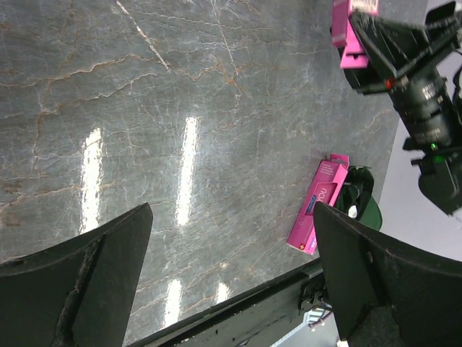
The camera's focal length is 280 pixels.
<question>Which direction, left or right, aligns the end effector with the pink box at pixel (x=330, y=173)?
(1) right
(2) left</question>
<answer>(1)</answer>
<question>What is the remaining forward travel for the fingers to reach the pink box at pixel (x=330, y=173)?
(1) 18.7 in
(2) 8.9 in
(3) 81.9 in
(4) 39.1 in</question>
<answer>(2)</answer>
